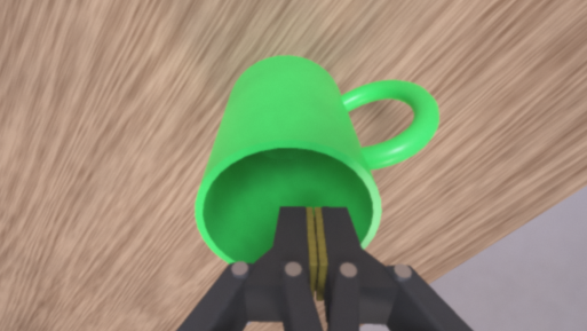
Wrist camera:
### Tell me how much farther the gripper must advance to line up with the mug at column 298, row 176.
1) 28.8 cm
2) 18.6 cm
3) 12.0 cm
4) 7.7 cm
4) 7.7 cm

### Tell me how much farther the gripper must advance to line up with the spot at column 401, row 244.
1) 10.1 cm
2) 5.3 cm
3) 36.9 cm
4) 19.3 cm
1) 10.1 cm

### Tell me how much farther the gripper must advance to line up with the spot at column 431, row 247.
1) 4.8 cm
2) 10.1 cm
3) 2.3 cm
2) 10.1 cm

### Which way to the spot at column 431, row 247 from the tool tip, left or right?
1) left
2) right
2) right

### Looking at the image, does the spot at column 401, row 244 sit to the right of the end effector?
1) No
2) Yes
2) Yes

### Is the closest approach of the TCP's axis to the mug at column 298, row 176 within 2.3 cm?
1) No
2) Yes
1) No

